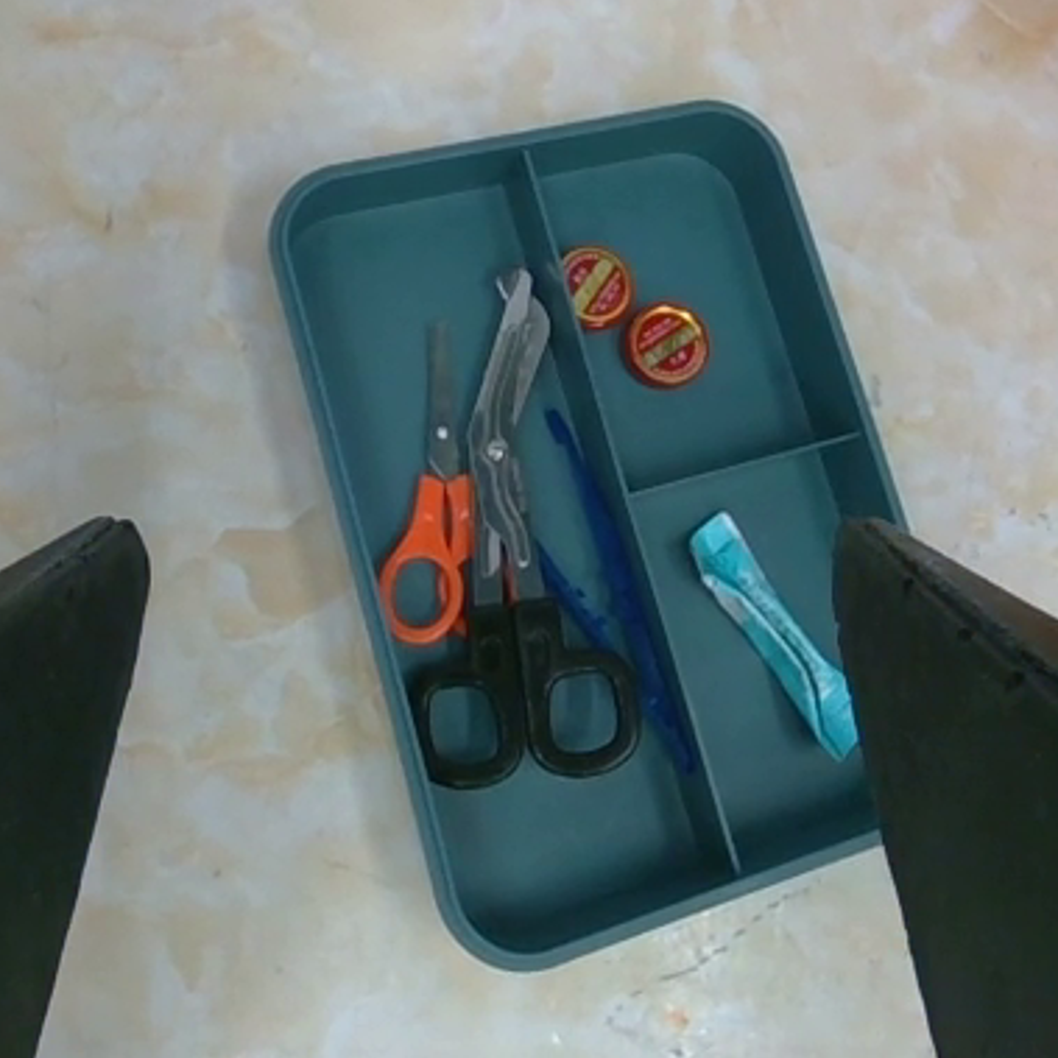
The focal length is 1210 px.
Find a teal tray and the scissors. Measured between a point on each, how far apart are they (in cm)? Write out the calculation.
Teal tray: at (573, 858), depth ≈ 32.8 cm
Scissors: at (434, 542), depth ≈ 33.5 cm
Difference in the image plane ≈ 9.4 cm
Depth difference = 33.5 − 32.8 = 0.7 cm
Total distance = √(difference in the image plane² + depth difference²) = √(9.4² + 0.7²) = 9.4 cm
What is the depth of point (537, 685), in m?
0.322
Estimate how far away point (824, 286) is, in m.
0.355
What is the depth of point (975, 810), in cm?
10.6
